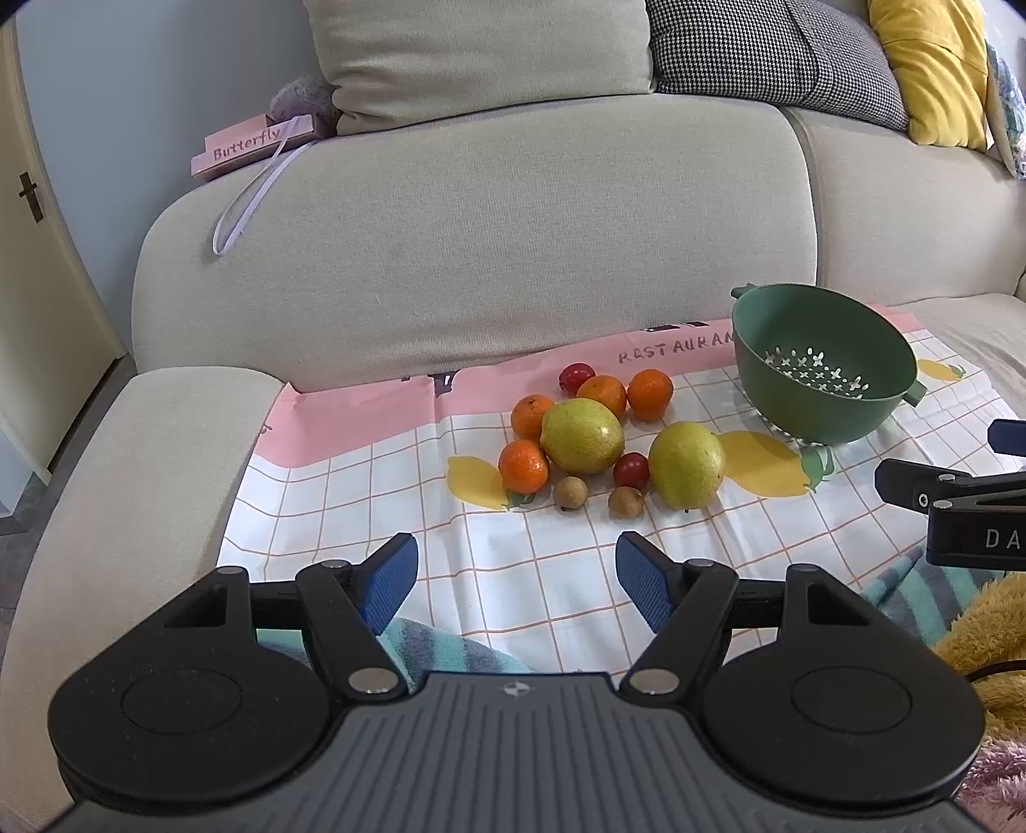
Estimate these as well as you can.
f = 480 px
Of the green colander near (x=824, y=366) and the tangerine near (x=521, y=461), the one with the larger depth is the green colander.
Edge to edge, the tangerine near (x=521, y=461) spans 1.5 in.
